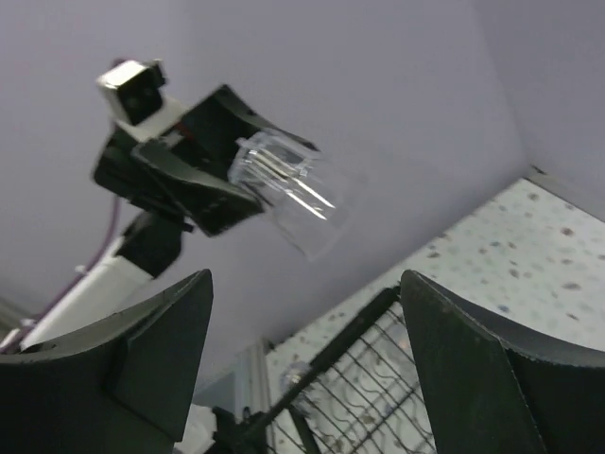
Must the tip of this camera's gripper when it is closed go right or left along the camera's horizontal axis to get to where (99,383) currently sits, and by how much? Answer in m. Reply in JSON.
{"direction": "left", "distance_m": 0.038}

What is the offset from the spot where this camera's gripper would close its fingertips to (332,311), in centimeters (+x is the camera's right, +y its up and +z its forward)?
(5.3, -16.4, 71.0)

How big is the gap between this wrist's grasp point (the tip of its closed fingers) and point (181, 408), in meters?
0.064

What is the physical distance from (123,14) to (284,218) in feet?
1.601

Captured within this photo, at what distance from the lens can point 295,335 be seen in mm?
885

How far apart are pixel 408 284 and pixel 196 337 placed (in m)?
0.077

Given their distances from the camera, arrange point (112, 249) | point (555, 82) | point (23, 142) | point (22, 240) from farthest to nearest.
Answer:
point (22, 240) → point (23, 142) → point (555, 82) → point (112, 249)

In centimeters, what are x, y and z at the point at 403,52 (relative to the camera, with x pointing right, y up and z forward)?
(16.2, 31.4, 64.4)

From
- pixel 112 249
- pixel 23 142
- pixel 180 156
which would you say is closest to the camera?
pixel 180 156

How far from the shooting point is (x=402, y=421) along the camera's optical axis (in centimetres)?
59.0

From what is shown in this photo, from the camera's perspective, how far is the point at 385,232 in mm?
829

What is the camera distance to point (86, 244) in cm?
71.5

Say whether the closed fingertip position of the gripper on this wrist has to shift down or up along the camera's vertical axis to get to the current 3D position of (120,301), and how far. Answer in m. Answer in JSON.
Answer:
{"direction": "down", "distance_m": 0.065}

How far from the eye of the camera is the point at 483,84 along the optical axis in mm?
700

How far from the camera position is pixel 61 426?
6.1cm

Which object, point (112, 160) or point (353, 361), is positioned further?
point (353, 361)

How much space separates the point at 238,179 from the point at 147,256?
0.660ft

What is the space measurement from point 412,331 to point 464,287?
61.6cm

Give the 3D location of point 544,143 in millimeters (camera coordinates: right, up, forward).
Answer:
(446, 170, 699)

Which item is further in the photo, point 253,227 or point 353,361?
point 253,227

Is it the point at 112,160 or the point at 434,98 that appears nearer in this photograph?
the point at 112,160

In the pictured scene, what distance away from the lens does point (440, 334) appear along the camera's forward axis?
0.104m

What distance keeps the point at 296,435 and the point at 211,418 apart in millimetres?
167

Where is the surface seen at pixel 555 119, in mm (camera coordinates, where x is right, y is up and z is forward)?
(413, 190, 618)

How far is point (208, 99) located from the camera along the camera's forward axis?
1.135 feet

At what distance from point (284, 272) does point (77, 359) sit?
2.552 ft

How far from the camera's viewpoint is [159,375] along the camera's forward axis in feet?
0.311
